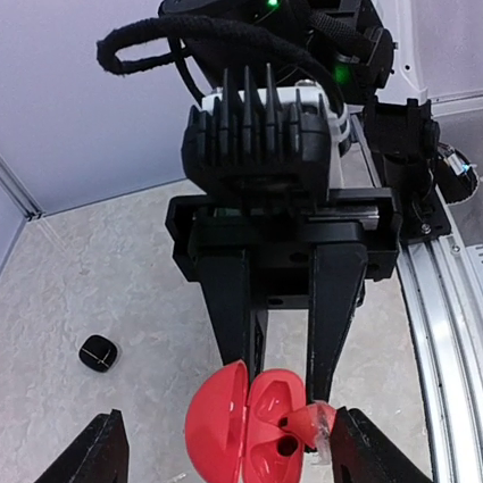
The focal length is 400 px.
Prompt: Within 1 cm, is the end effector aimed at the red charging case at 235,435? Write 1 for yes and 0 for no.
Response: 0

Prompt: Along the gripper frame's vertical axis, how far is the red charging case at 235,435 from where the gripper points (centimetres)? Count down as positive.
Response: 2.5

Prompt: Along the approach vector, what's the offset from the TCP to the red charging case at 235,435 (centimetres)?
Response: 1.6

